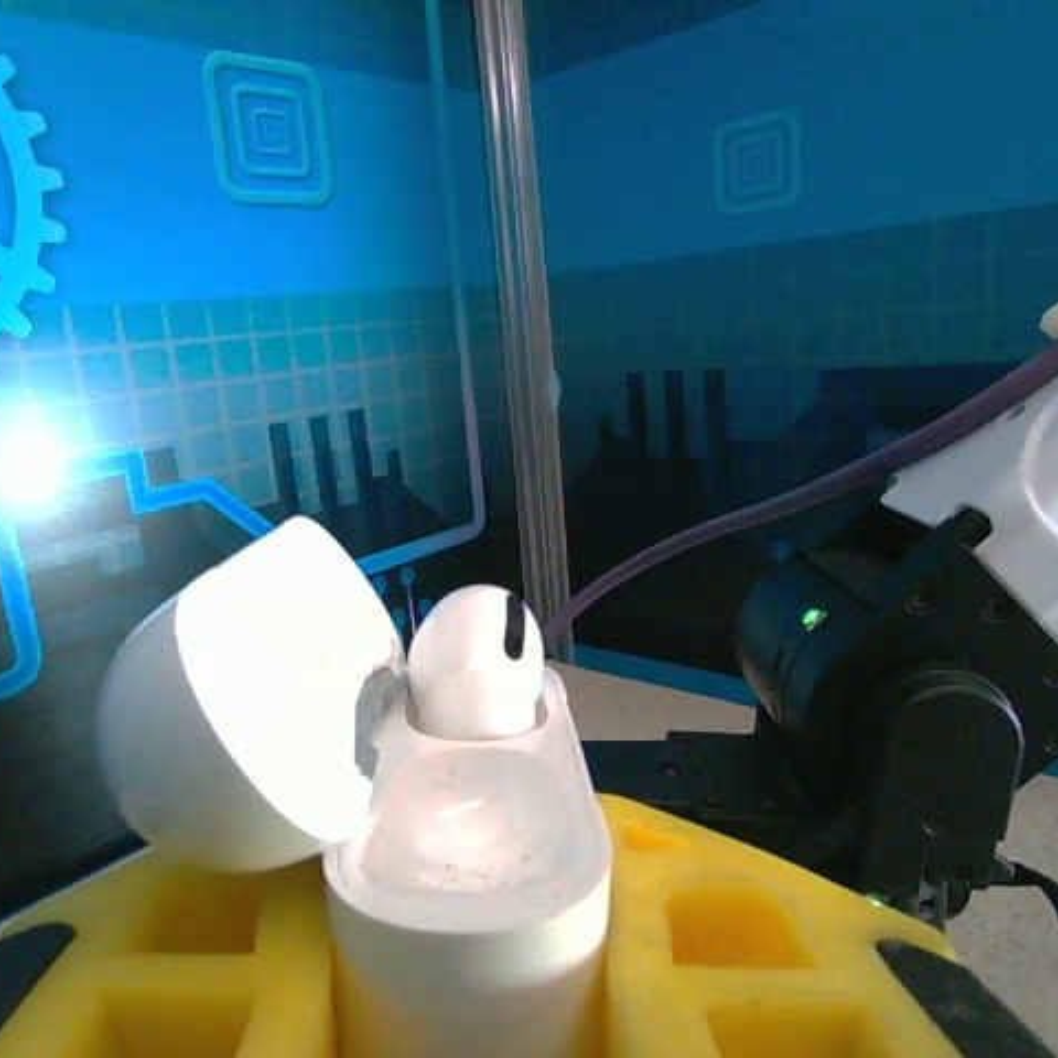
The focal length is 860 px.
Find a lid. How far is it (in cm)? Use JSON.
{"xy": [236, 704], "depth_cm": 5.7}
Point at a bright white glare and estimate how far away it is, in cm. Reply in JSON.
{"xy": [23, 457], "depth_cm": 59.4}
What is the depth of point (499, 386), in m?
0.932
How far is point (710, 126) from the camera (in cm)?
75.1
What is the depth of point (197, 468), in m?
0.689
